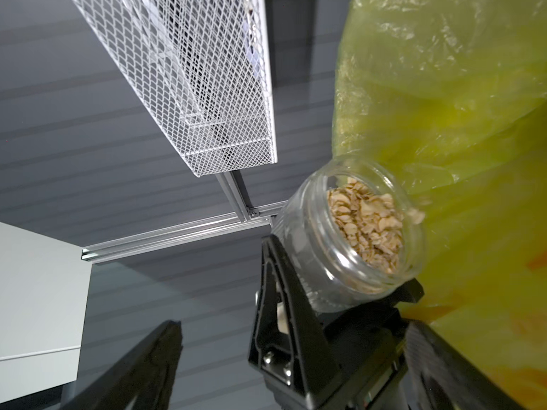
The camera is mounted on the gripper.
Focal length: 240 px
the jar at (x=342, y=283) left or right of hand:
right
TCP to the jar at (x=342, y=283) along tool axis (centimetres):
2.7
